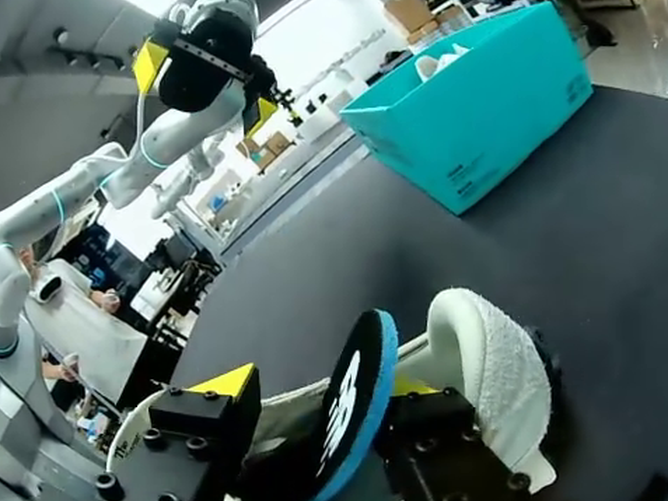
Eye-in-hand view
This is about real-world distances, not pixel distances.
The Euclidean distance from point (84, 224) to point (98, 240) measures 2.72 meters.
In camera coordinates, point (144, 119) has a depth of 3.92 meters.
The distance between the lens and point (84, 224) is 3.79 meters.
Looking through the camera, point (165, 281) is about 4.86 meters away.
